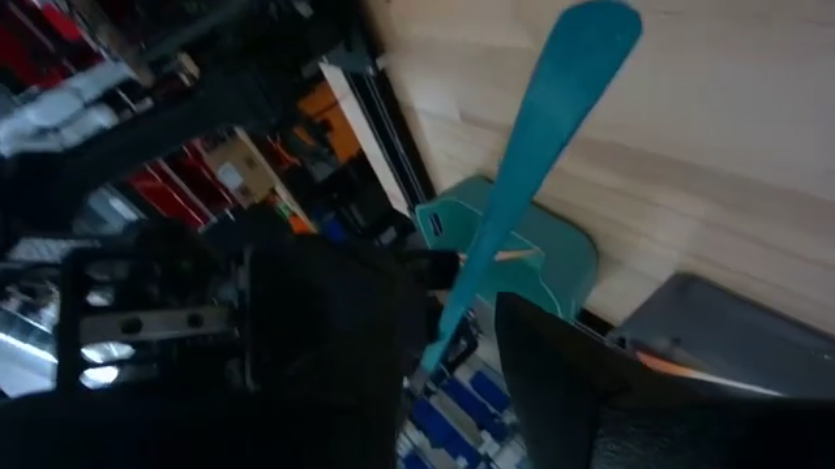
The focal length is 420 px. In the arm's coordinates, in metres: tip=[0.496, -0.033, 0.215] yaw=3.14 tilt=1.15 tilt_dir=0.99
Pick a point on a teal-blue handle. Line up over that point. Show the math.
Teal-blue handle: at (542, 155)
Where the gripper would land: above the image
Error right in the image ~ -0.013 m
Error up in the image ~ 0.024 m (measured parallel to the ground, though from here the point appears below the landing spot)
Image right, in the arm's axes = (cos(yaw), sin(yaw)) = (cos(3.14), sin(3.14)) = (-1.000, 0.002)
Image up, in the arm's axes = (-sin(yaw), cos(yaw)) = (-0.002, -1.000)
Move = error right * image right + error up * image up = -0.013 * (-1.000, 0.002) + 0.024 * (-0.002, -1.000) = (0.013, -0.024) m
New position = tip + move = (0.496, -0.033) + (0.013, -0.024) = (0.509, -0.057) m
Length of the move = sqrt(0.013**2 + (-0.024)**2) = 0.027 m
Lined up before moving (within 0.02 m)? 0.027 >= 0.02, so no
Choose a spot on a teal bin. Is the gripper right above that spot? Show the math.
Teal bin: at (555, 254)
Where the gripper would land: above the image
Error right in the image ~ -0.006 m
Error up in the image ~ -0.267 m
Image right, in the arm's axes = (cos(yaw), sin(yaw)) = (cos(3.14), sin(3.14)) = (-1.000, 0.002)
Image up, in the arm's axes = (-sin(yaw), cos(yaw)) = (-0.002, -1.000)
Move = error right * image right + error up * image up = -0.006 * (-1.000, 0.002) + (-0.267) * (-0.002, -1.000) = (0.007, 0.267) m
New position = tip + move = (0.496, -0.033) + (0.007, 0.267) = (0.503, 0.234) m
Length of the move = sqrt(0.007**2 + 0.267**2) = 0.267 m
Lined up (within 0.02 m)? 0.267 >= 0.02, so no
